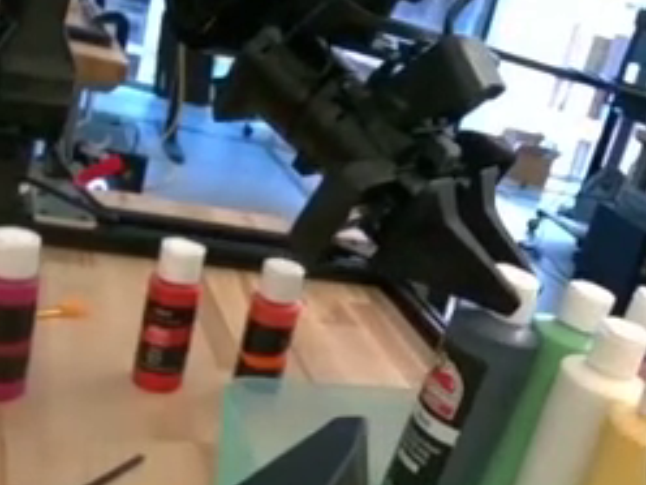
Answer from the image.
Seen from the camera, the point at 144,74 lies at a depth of 4628mm.
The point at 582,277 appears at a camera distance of 3656mm.
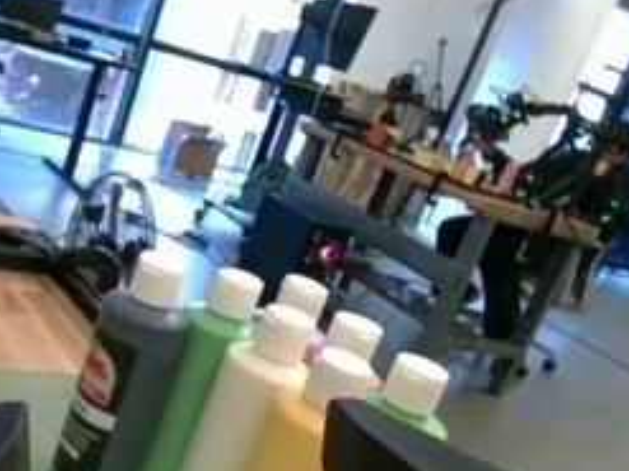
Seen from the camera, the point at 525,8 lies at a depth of 5176mm.
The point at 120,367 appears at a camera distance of 430mm.
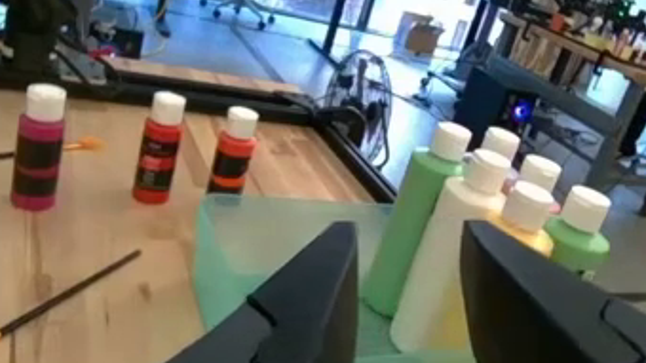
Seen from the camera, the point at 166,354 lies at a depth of 412mm.
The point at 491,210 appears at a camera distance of 411mm.
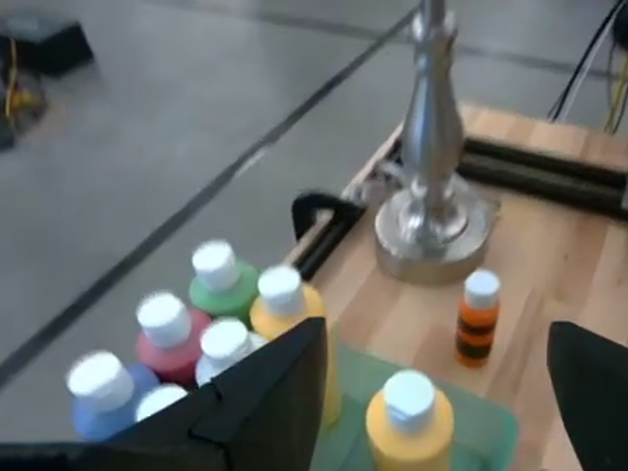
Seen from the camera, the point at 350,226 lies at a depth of 593mm.
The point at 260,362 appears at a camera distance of 85mm.
